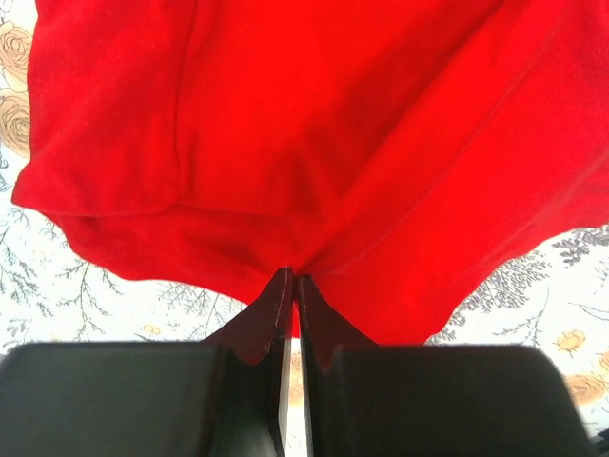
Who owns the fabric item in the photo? The photo can't show who owns it, so I can't tell.
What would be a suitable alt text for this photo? Dark gripper jaws reach toward a bright red fabric lying on a white surface with a plant pattern.
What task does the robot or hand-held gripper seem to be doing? It seems to be handling or folding a piece of cloth.
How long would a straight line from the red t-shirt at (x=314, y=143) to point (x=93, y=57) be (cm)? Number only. 10.9
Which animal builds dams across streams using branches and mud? The beaver
